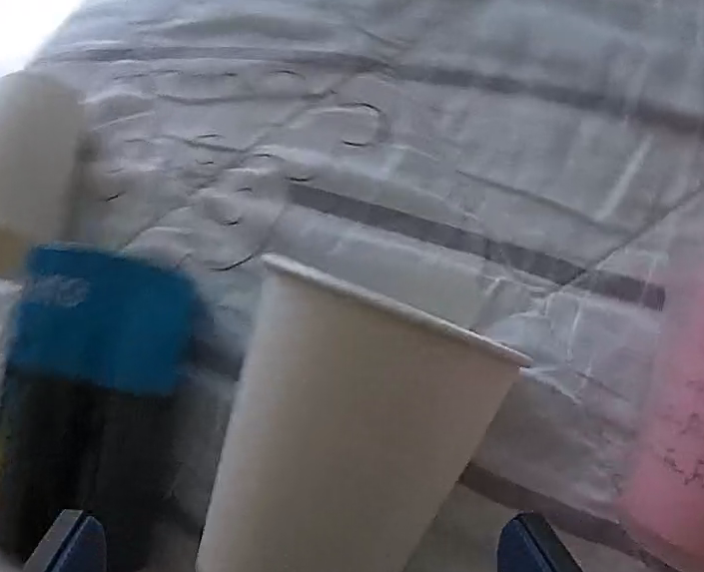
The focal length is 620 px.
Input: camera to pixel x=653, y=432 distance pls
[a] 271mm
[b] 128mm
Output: b
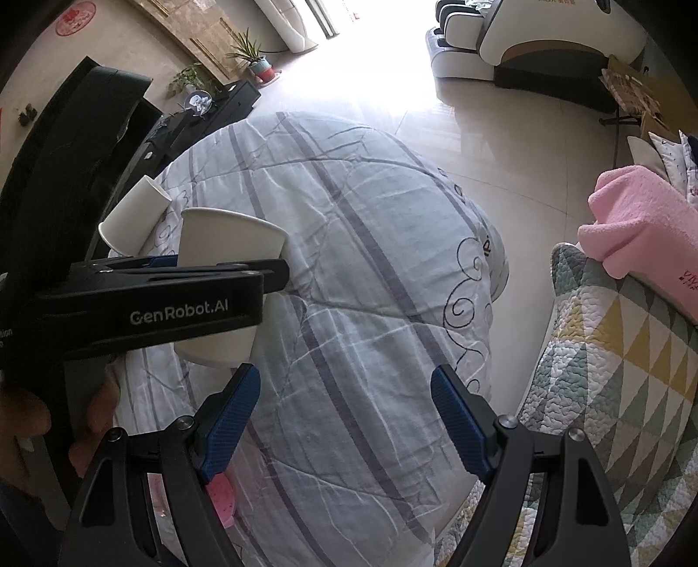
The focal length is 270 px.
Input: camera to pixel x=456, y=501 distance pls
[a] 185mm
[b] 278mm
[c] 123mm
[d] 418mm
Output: c
